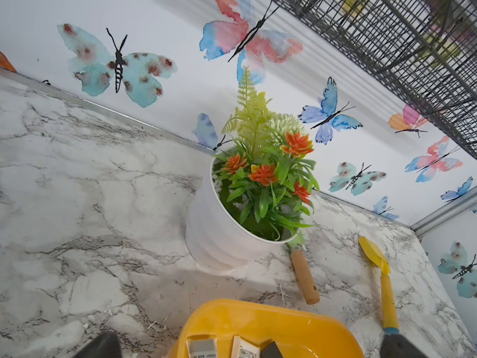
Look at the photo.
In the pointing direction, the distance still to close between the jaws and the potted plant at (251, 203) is 19.3cm.
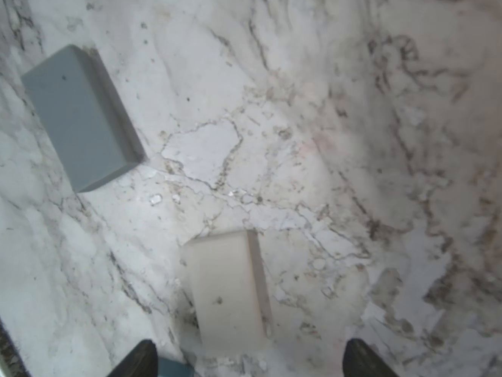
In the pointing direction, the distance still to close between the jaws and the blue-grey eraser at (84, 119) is 3.5cm.
